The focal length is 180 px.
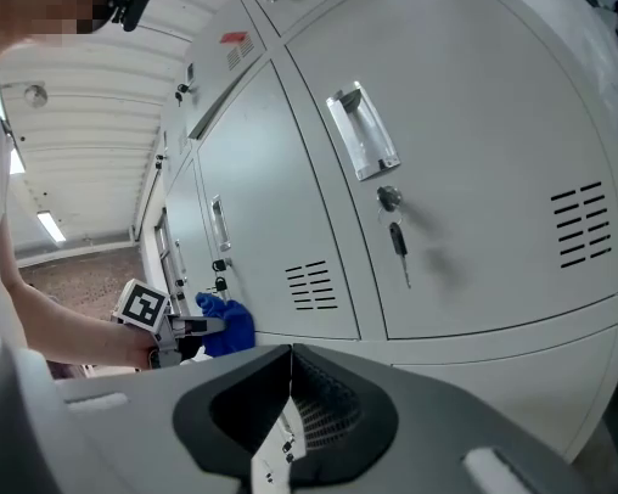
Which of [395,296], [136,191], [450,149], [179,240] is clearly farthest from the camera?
[136,191]

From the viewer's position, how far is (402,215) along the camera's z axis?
158 mm

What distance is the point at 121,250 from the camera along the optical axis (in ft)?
9.554

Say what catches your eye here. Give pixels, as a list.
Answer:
- lockers (472, 189)

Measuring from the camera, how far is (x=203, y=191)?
1.164 feet

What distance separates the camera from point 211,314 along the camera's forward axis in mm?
303

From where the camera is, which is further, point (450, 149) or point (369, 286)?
point (369, 286)

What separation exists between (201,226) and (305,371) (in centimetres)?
40.1

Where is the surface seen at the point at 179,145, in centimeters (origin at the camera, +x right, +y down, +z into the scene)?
(-36.8, -30.2, 42.3)

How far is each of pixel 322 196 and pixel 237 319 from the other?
26.0 cm

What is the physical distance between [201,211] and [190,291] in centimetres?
26.9

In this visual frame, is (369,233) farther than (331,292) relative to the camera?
No

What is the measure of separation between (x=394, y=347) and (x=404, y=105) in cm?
23.9

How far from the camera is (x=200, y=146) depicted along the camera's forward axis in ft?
1.142

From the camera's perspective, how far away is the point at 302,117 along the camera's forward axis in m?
0.199

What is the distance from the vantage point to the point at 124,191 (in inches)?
78.44

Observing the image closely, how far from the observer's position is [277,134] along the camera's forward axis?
22.3cm

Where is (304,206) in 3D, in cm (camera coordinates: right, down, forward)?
(-0.5, -4.8, 21.6)
